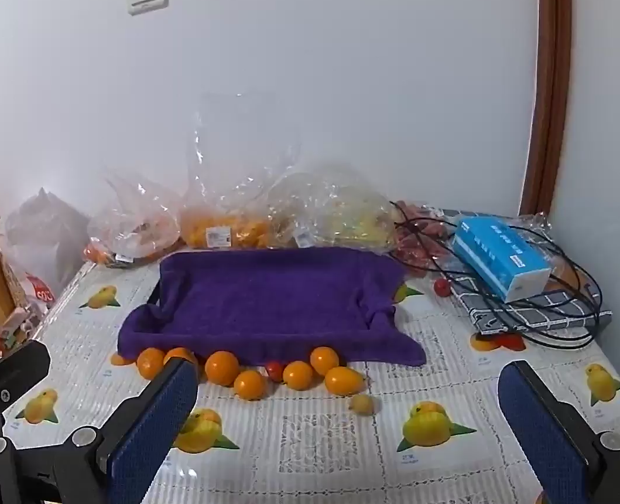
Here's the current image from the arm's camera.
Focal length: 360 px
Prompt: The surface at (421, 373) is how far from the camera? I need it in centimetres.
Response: 39 cm

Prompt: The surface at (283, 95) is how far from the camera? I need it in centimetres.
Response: 63 cm

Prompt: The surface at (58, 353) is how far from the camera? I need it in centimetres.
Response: 44 cm

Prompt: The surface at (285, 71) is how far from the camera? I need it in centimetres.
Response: 61 cm

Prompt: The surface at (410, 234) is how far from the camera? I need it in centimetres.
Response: 60 cm

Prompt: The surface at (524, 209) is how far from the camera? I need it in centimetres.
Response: 70 cm

